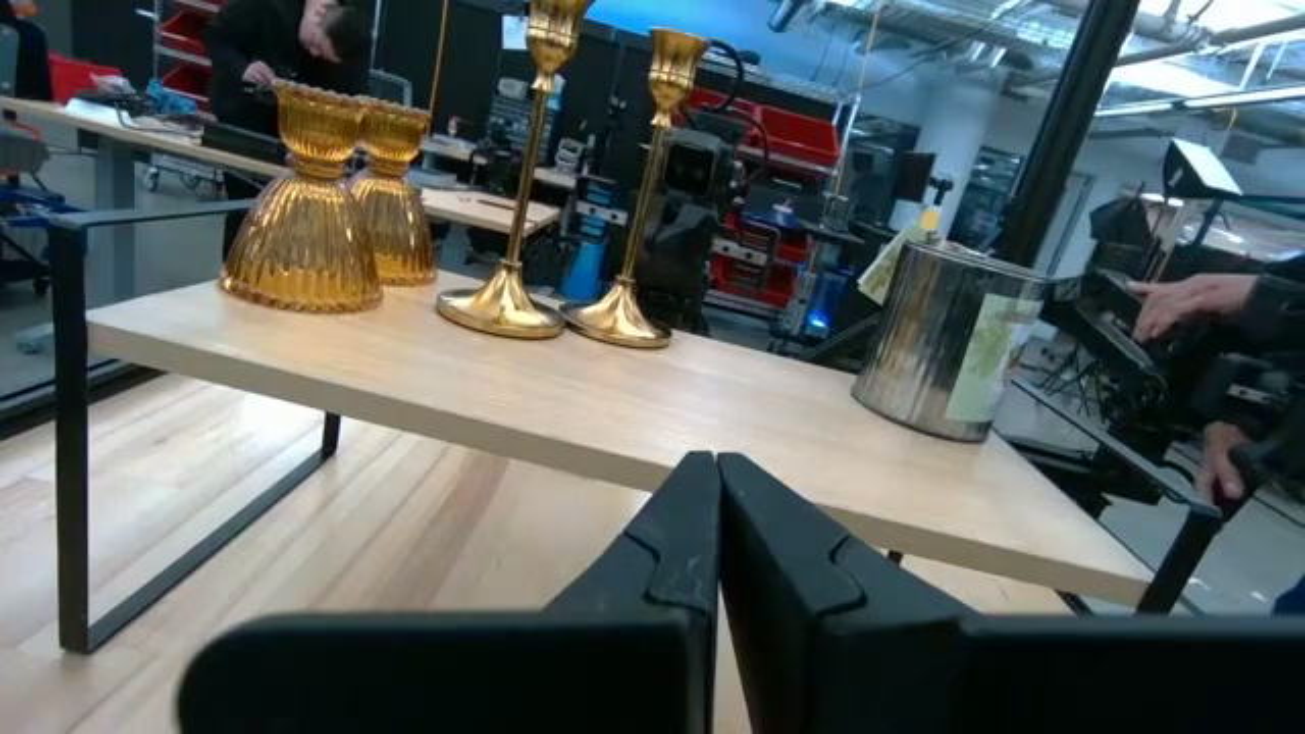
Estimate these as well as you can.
Is the breadth of the silver cylinder smaller than 5 inches? yes
What is the direct line distance between the gold candle holder at pixel (x=300, y=261) and the silver cylinder at pixel (x=963, y=306)? (Unit: inches) A rough figure will do. Just the number. 12
